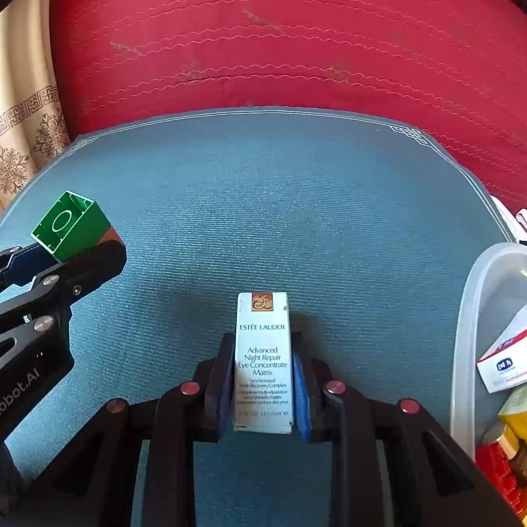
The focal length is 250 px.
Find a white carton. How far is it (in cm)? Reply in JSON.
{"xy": [262, 352], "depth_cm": 10.2}
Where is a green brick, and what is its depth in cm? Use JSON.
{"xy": [75, 223], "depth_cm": 8.5}
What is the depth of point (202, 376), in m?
0.087
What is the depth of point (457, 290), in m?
0.139
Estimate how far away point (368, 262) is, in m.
0.157
